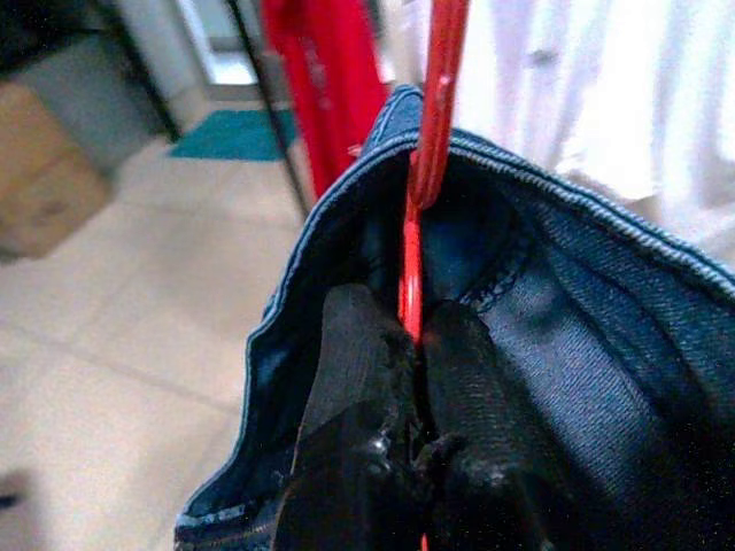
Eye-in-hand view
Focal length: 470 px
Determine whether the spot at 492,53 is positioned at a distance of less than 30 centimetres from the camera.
no
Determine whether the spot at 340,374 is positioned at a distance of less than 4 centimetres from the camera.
no
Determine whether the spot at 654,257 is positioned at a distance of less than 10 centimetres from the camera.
yes
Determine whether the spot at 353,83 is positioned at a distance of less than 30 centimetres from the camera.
no
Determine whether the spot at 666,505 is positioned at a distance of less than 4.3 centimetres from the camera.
no
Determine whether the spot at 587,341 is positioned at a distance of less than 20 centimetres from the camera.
yes
